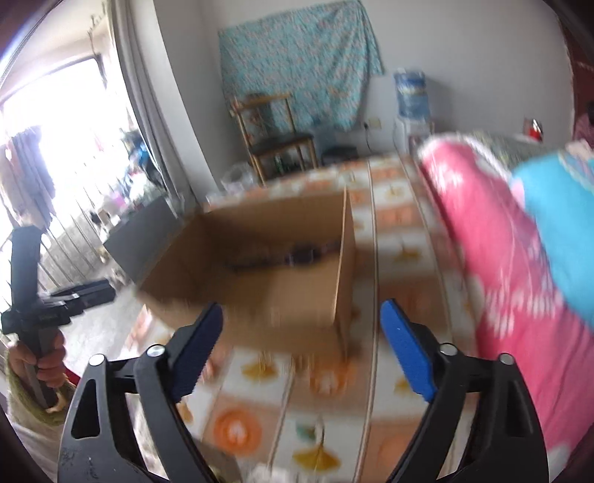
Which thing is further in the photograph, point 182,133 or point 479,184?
point 182,133

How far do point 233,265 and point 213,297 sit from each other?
0.213ft

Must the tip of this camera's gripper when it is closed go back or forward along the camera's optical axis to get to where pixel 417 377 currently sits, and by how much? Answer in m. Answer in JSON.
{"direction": "back", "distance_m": 0.065}

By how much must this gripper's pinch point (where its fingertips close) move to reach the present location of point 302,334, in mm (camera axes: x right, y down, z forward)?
(-2, 41, 57)

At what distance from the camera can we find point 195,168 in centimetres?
155.1

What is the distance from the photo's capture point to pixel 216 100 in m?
1.542

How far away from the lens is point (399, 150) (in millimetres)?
1606

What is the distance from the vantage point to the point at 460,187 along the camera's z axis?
362mm

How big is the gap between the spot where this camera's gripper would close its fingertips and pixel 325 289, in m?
0.167

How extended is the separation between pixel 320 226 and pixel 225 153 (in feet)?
5.502

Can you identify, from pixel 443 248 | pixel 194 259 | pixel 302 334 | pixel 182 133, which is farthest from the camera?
pixel 182 133

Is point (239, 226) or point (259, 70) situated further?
point (259, 70)

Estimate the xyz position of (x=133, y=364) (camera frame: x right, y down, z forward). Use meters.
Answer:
(-0.062, 0.044, 0.057)

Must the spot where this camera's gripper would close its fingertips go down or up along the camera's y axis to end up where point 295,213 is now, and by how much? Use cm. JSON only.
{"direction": "up", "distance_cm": 8.6}

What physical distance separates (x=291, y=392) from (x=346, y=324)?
0.092m

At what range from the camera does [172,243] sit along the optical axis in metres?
0.301

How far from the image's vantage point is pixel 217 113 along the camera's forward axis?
157.7 cm

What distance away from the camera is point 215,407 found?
19.5 centimetres

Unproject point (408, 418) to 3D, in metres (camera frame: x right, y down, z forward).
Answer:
(0.096, 0.158, 0.146)

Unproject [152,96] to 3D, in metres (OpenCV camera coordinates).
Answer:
(-1.151, -1.126, 1.165)

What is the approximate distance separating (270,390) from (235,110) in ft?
5.112

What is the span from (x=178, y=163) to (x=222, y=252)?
1.564 metres

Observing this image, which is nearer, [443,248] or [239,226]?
[443,248]

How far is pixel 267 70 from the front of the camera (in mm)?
1455

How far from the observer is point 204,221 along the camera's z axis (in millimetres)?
377

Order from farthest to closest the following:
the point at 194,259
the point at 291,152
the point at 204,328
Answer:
the point at 291,152, the point at 194,259, the point at 204,328

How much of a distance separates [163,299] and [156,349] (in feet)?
0.829
